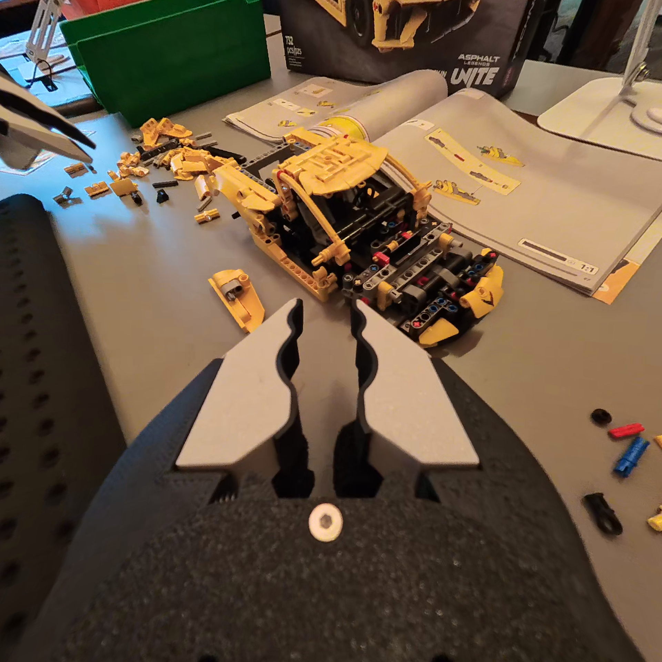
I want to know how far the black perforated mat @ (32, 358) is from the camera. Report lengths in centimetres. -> 19.3
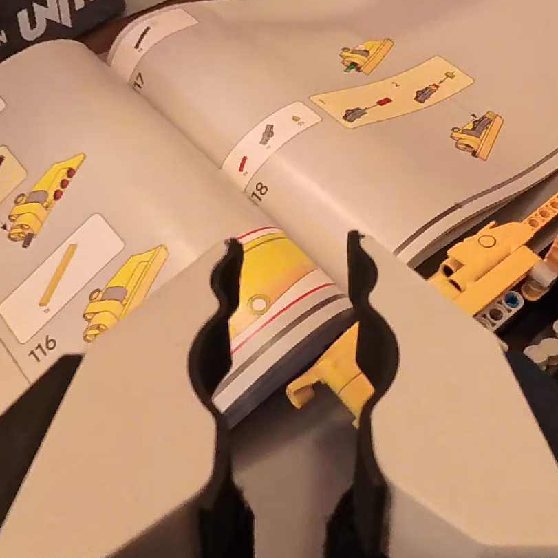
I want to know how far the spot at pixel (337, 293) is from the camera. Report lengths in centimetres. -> 20.1
